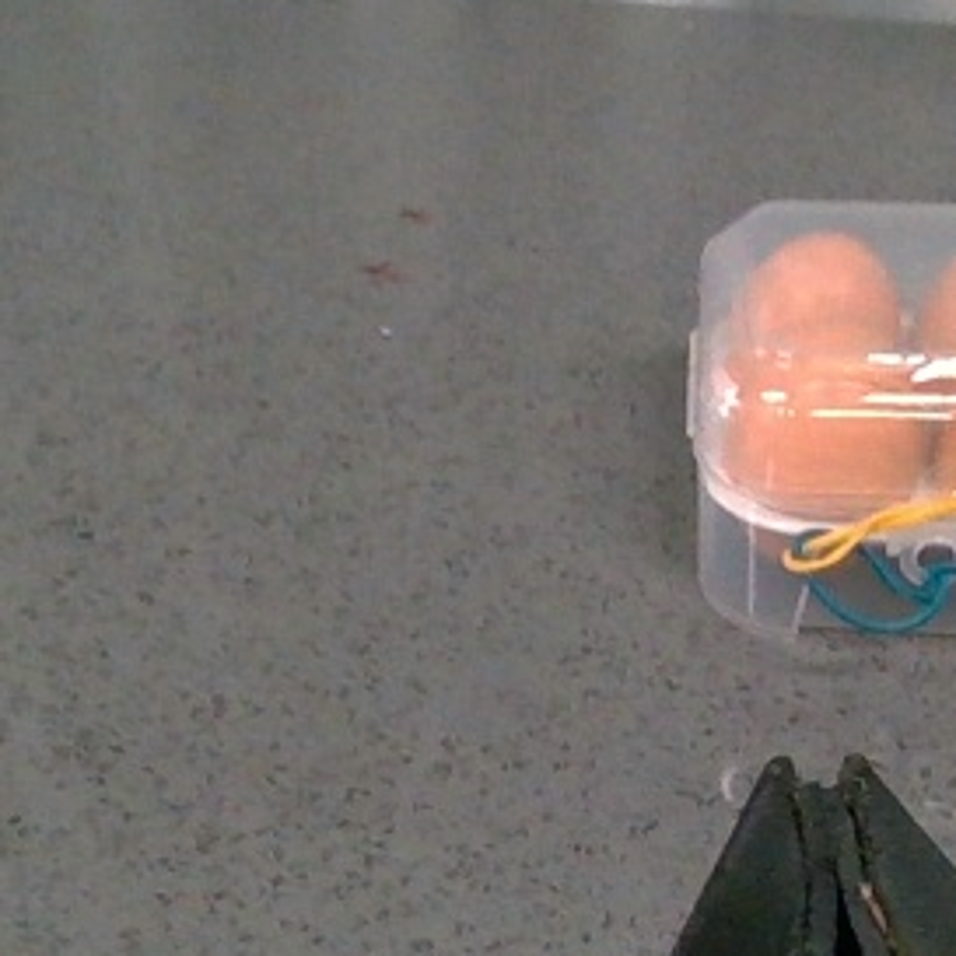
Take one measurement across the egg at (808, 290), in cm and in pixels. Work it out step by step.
Physical size ~ 3.7 cm
Opposite edges: (740, 290), (894, 290)
Size in the image = 894 - 740 = 154 px
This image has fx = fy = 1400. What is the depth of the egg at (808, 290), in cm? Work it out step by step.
Distance from the camera = focal length * physical size / size in the image = 1400 * 3.7 / 154 = 33.6 cm
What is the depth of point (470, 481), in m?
0.36
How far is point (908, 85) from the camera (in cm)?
65.0
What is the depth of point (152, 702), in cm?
28.5
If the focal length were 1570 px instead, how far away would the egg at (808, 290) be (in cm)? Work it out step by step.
Distance from the camera = focal length * physical size / size in the image = 1570 * 3.7 / 154 = 37.7 cm
